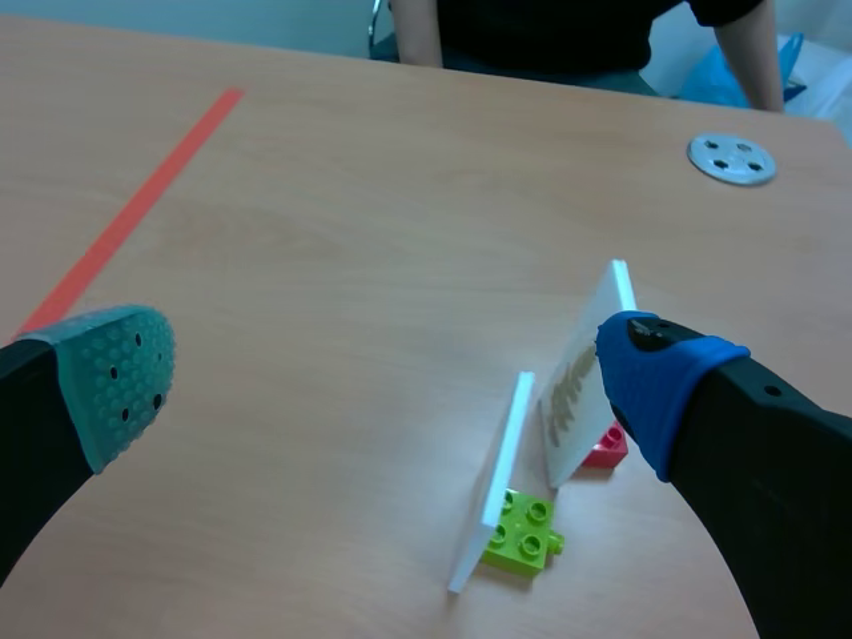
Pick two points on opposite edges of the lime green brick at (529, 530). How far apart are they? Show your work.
True size ≈ 3.6 cm
Edge pixels: (515, 572), (541, 499)
Size in the image = √((541 - 515)² + (572 - 499)²) = 77 px
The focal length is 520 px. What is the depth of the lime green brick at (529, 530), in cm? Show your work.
Depth = focal length × true size / size in the image = 520 × 3.6 / 77 = 24.3 cm
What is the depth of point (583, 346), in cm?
24.4
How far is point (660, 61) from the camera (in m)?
1.25
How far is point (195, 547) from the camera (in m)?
0.25
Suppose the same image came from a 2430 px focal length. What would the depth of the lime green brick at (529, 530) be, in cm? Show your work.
Depth = focal length × true size / size in the image = 2430 × 3.6 / 77 = 113.6 cm
